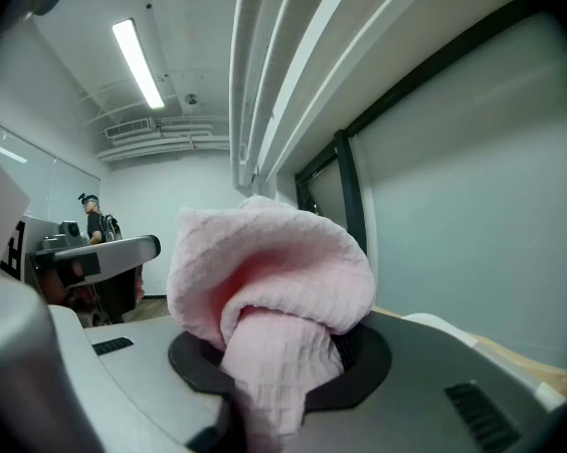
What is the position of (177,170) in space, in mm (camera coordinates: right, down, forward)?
(-2007, -1057, 2411)

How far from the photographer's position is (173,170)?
238.8 centimetres

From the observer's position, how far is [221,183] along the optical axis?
105.09 inches

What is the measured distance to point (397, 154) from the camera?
705 mm

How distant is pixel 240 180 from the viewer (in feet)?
8.365

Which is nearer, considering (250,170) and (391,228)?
(391,228)

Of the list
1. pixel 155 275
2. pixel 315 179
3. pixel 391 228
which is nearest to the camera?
pixel 391 228

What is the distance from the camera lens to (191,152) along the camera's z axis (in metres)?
2.504

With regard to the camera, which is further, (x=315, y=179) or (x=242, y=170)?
(x=242, y=170)

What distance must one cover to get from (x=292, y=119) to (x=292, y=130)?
15.2 cm

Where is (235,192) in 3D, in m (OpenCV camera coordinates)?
(-0.902, -0.644, 2.743)

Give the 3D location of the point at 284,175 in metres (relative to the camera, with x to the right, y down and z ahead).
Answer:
(0.007, -0.660, 1.886)

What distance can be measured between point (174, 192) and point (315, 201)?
8.110 feet

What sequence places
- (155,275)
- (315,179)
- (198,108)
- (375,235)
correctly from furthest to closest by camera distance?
(155,275) → (198,108) → (315,179) → (375,235)

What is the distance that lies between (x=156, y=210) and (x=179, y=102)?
1.896 meters

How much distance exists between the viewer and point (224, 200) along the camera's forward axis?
8.758 ft

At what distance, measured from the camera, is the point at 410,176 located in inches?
25.95

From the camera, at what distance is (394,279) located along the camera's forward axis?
0.830 meters

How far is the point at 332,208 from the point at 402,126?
3.526 feet

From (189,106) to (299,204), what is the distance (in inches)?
97.12

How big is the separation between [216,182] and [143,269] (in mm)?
2144

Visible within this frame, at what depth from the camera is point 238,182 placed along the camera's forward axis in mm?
2571
